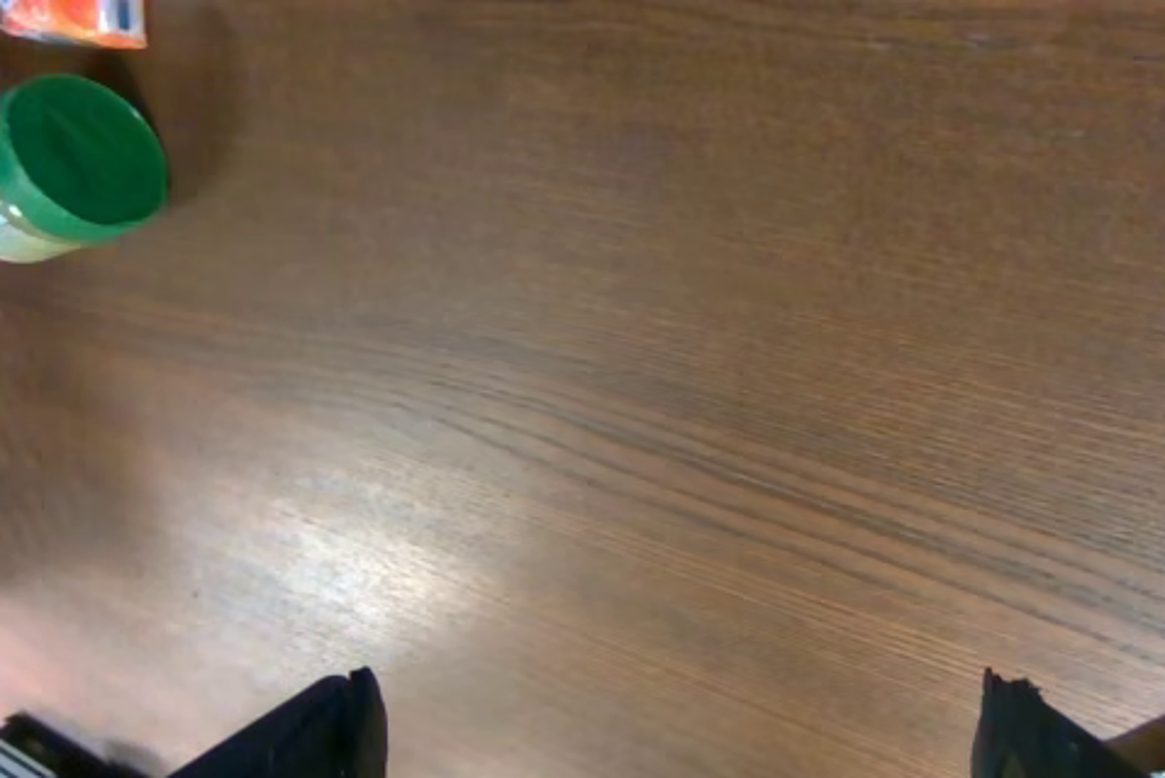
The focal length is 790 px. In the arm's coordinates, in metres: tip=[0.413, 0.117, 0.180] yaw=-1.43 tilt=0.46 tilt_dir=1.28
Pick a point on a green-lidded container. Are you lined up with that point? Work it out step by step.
Green-lidded container: at (40, 181)
Where the gripper would land: (894, 421)
Error right in the image ≈ -0.343 m
Error up in the image ≈ 0.082 m
Image right, in the arm's axes = (cos(yaw), sin(yaw)) = (cos(-1.43), sin(-1.43)) = (0.140, -0.990)
Image up, in the arm's axes = (-sin(yaw), cos(yaw)) = (0.990, 0.140)
Move = error right * image right + error up * image up = -0.343 * (0.140, -0.990) + 0.082 * (0.990, 0.140) = (0.033, 0.351) m
Target = tip + move = (0.413, 0.117) + (0.033, 0.351) = (0.446, 0.468) m
Distance to move = sqrt(0.033^2 + 0.351^2) = 0.353 m
Lined up (within 0.02 m)? 0.353 >= 0.02, so no
